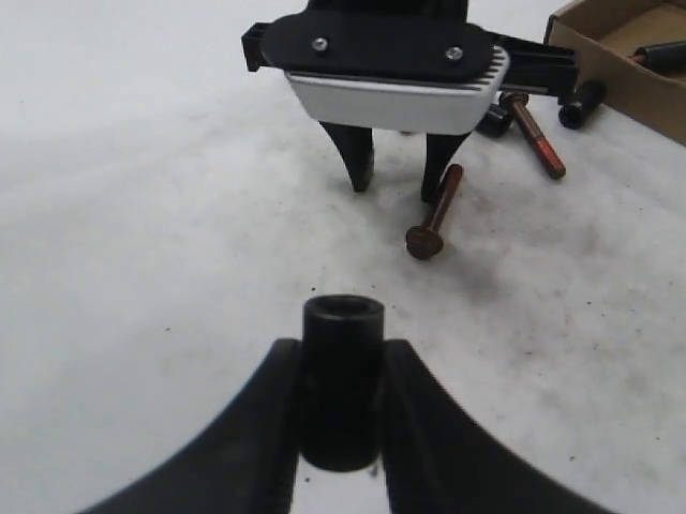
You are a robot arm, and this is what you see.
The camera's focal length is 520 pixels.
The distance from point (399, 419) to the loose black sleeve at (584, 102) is 309 millimetres.
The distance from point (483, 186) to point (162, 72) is 264 millimetres.
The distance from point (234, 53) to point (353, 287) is 247 millimetres.
